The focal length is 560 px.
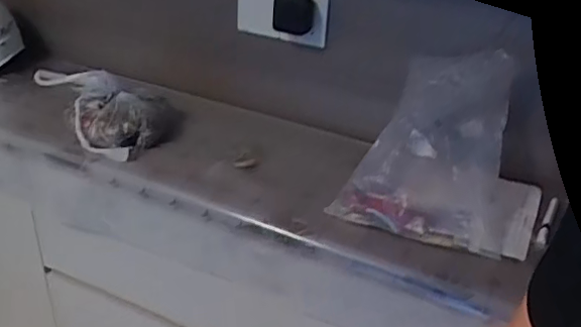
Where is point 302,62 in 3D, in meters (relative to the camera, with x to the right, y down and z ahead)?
(0.021, -0.182, 1.014)

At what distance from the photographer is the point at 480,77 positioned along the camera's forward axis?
820 mm

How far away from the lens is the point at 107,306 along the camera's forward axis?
41.53 inches

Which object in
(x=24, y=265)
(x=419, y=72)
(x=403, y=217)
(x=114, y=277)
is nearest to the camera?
(x=403, y=217)

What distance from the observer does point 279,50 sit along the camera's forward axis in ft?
3.310

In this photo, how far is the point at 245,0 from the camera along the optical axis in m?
0.995

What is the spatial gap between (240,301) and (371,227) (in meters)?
0.266

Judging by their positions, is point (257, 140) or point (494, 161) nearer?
point (494, 161)

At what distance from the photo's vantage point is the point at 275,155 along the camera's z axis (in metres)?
0.954

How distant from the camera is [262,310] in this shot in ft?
2.938

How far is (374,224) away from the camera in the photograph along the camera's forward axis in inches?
30.68

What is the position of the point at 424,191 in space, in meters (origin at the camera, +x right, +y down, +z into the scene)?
(0.187, 0.039, 0.789)

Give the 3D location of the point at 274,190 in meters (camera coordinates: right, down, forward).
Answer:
(-0.025, 0.042, 0.889)

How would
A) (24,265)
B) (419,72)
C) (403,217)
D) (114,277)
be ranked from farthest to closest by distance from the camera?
(24,265)
(114,277)
(419,72)
(403,217)

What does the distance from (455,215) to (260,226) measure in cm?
27.3

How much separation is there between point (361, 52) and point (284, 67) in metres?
0.142

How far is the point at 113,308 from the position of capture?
1051mm

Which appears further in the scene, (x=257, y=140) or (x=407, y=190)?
(x=257, y=140)

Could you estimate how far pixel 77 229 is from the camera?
0.990m

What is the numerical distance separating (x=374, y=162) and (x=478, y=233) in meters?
0.169

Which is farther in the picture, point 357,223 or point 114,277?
point 114,277

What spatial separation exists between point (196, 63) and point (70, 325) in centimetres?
60.6

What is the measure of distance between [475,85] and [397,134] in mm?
139
